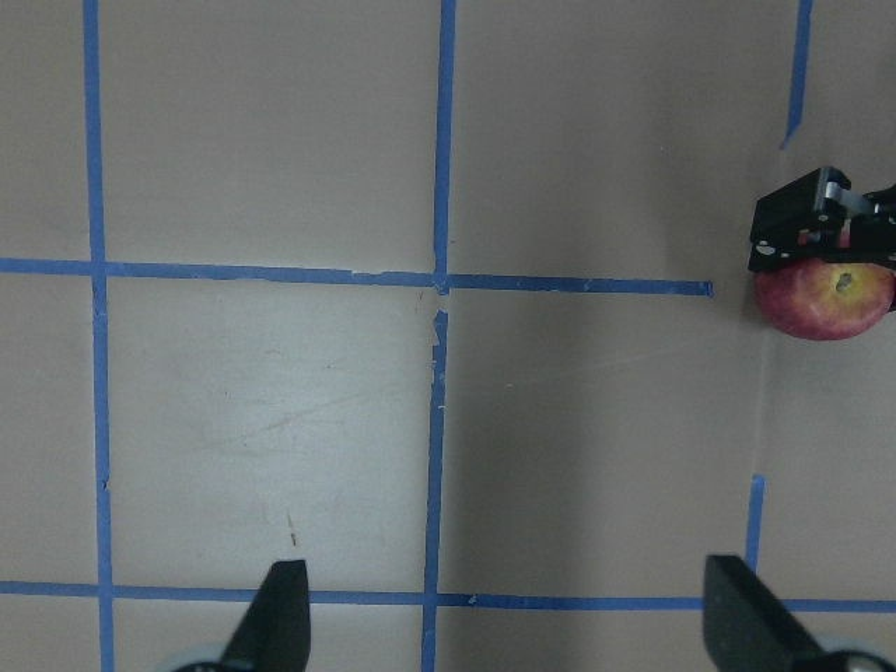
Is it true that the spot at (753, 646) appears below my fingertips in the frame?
yes
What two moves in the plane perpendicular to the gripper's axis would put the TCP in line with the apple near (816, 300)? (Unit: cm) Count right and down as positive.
[21.2, -5.3]
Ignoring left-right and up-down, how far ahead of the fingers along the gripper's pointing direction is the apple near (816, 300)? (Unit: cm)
25.2
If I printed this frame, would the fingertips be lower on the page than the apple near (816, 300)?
yes
